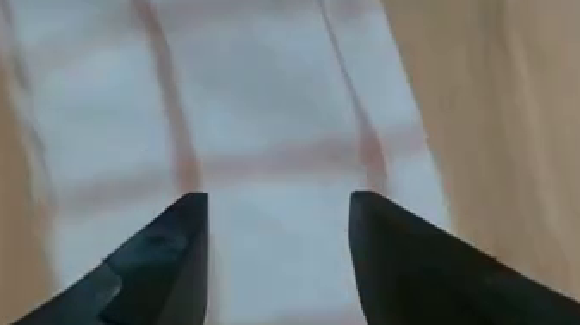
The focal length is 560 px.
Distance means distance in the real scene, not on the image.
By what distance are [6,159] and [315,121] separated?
5.16 inches

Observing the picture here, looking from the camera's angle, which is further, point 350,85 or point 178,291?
point 350,85

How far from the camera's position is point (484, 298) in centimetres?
7.1

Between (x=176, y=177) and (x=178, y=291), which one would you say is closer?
(x=178, y=291)

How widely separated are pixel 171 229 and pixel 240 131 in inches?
5.82

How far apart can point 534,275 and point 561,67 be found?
0.299 ft

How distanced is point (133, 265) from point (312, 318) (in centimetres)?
16.6

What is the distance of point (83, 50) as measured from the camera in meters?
0.227

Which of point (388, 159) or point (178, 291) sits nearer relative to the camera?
point (178, 291)

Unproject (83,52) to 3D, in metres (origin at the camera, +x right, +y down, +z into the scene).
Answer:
(-0.088, -0.047, 0.227)

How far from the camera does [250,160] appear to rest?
0.232 metres

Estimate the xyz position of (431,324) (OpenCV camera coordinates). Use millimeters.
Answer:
(19, 22, 79)

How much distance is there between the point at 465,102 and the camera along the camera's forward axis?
0.814ft

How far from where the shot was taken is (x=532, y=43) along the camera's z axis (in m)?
0.255

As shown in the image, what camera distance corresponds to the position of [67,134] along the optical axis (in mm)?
226

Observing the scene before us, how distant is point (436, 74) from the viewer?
0.812 feet

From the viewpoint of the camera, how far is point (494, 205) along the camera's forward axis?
0.245m

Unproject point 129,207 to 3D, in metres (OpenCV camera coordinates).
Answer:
(-0.066, 0.018, 0.224)

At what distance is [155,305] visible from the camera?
64 millimetres

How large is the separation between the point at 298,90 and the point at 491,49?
3.47 inches

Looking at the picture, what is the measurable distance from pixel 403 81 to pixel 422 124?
0.020 m
